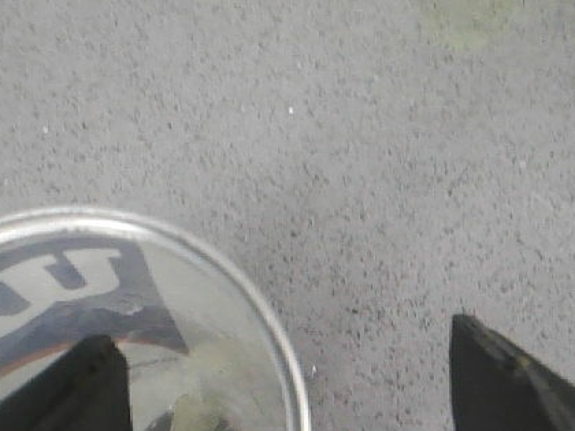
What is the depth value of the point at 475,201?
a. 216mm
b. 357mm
b
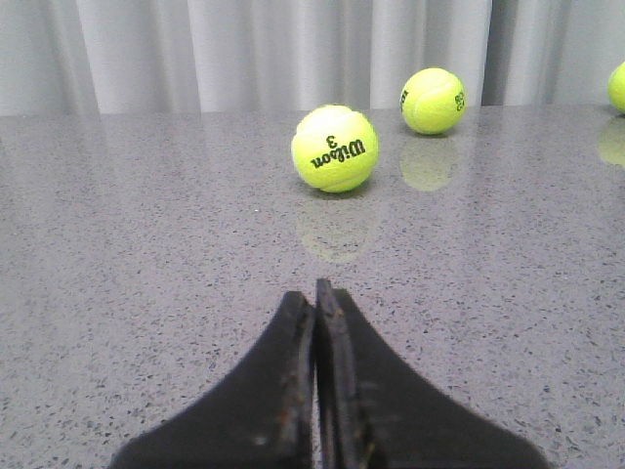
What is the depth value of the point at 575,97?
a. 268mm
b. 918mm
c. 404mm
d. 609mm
d
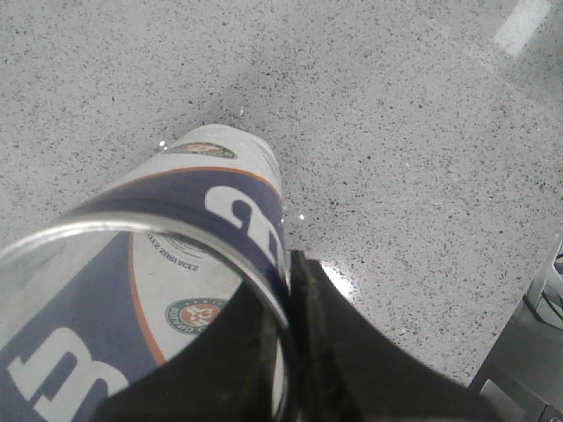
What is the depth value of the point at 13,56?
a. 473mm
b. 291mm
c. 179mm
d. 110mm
b
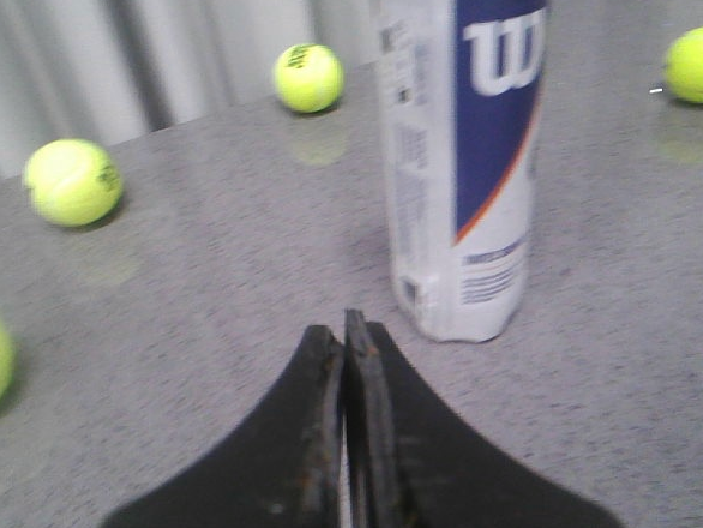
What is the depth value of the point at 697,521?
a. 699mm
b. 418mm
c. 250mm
c
